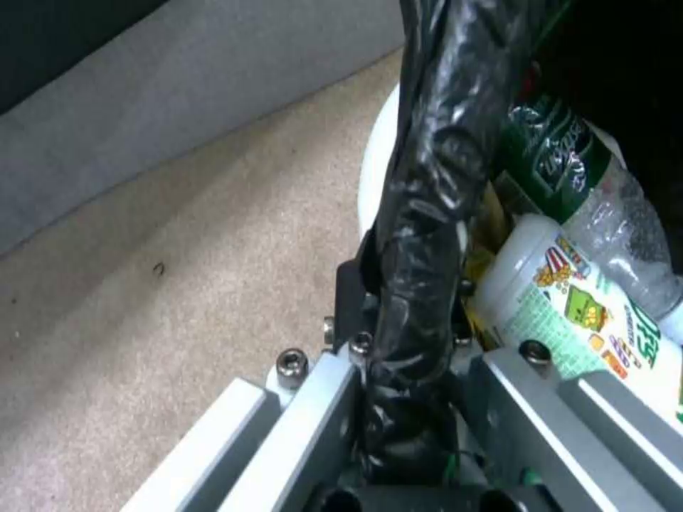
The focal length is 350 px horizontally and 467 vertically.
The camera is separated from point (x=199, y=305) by forty-three centimetres.
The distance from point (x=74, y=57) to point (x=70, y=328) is twenty-six centimetres.
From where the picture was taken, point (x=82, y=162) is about forty-six centimetres away.
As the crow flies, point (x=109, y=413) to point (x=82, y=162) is twenty-six centimetres.
